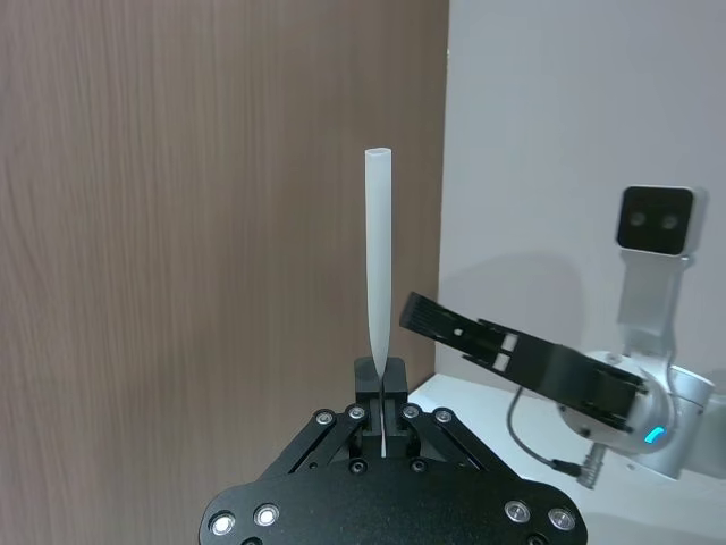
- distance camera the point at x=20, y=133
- 280 millimeters, roughly.
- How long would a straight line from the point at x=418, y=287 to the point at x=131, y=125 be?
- The distance is about 549 millimeters.
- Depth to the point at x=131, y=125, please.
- Its depth is about 338 millimeters.
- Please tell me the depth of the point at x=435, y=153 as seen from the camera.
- It's about 785 millimeters away.
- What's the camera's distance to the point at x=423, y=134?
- Its depth is about 743 millimeters.
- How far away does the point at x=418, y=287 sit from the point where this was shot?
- 792 millimeters from the camera.
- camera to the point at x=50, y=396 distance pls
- Approximately 313 millimeters.
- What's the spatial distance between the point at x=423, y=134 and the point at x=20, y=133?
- ~581 millimeters
